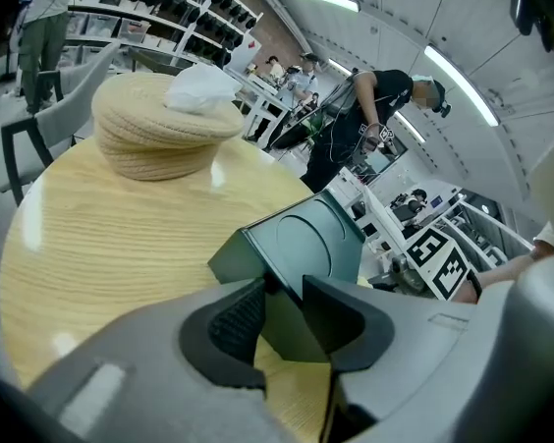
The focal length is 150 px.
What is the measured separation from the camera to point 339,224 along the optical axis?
9.97 inches

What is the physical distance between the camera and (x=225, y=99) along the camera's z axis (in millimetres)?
149

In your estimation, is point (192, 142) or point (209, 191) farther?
point (209, 191)

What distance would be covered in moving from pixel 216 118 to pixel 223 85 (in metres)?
0.05

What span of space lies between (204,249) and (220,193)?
3.87 inches

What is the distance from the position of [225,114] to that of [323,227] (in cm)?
23.0

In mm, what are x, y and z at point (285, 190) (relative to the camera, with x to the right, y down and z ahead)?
(21, -77, 359)

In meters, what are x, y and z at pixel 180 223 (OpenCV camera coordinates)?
(-0.117, 0.004, 0.164)

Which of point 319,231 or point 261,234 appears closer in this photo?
point 261,234

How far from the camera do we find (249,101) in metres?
1.45

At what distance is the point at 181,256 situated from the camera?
147mm

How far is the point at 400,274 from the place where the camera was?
184 millimetres

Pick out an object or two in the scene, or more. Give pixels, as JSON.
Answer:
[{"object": "standing person", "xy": [372, 107]}]

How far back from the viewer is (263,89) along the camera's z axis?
1379 mm

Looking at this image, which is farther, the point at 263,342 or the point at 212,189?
the point at 212,189

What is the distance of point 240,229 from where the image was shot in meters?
0.11

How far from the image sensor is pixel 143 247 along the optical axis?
0.407ft

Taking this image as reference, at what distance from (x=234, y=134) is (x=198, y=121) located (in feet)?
0.21
